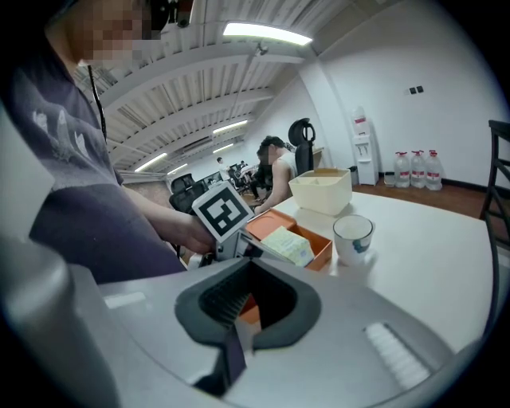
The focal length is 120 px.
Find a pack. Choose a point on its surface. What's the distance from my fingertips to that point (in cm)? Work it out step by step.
Where the fingertips would meet: pixel (247, 258), depth ≈ 10.7 cm
Pack: pixel (288, 243), depth ≈ 21.2 cm
Forward = object depth − fingertip depth = 21.2 − 10.7 = 10.5 cm
Right of the fingertips ≈ 6.8 cm
Down from the fingertips ≈ 2.4 cm
Straight-line distance = √(forward² + right² + down²) = √(10.5² + 6.8² + 2.4²) = 12.7 cm
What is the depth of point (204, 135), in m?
4.04
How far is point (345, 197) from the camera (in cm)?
35.6
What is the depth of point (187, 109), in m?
2.58
